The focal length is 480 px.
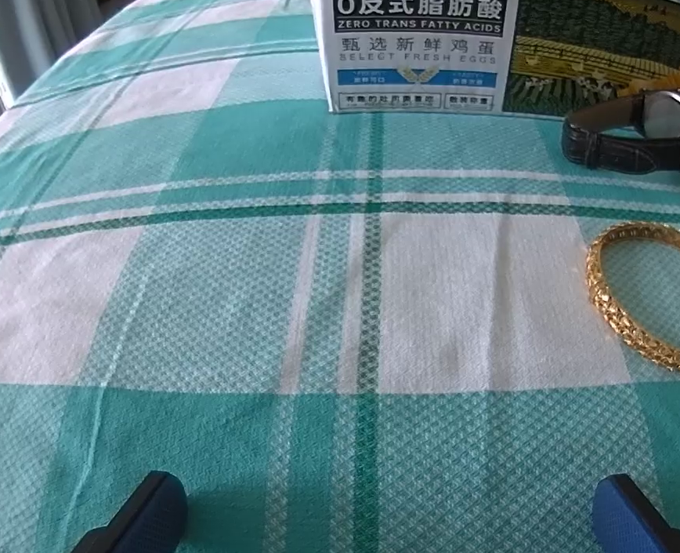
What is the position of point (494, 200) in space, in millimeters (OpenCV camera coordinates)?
(60, -31, 181)

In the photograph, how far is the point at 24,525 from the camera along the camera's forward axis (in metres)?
0.103

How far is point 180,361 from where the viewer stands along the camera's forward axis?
0.140 metres

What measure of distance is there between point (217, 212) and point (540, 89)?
0.164 metres

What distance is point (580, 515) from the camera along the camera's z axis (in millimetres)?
98

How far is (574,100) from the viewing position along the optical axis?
217mm

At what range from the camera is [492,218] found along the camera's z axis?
0.568ft

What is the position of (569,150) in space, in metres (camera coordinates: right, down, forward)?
(0.101, -0.059, 0.195)

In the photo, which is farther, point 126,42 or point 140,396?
point 126,42

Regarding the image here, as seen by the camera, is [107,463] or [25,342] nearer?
[107,463]

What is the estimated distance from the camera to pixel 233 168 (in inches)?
8.18

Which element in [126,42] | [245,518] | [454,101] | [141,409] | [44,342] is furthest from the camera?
[126,42]

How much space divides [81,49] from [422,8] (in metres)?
0.377

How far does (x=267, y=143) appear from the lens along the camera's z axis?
22.0cm

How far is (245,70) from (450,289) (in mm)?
215

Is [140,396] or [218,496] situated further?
[140,396]

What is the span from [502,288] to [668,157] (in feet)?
0.370

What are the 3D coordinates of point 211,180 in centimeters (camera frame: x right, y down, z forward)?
(-5.6, -4.2, 20.3)

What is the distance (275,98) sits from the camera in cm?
25.4

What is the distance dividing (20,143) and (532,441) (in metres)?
0.338

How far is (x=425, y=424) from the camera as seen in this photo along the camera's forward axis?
0.119 metres

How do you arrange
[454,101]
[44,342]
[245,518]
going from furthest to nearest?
[454,101], [44,342], [245,518]

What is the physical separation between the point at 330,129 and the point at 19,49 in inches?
65.34
